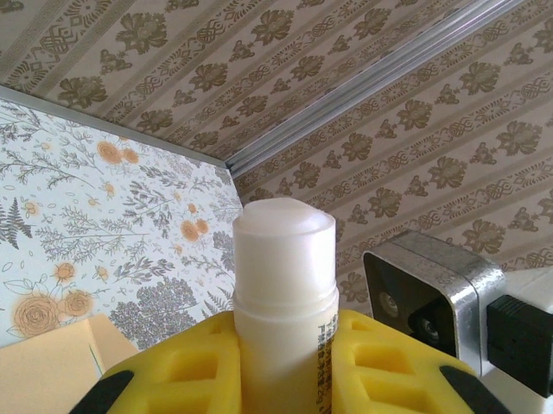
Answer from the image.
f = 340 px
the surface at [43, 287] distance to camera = 13.8 in
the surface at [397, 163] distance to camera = 28.2 in
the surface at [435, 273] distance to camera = 4.0 in
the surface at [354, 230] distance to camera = 29.3 in
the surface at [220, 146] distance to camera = 31.7 in
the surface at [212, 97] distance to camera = 24.8 in
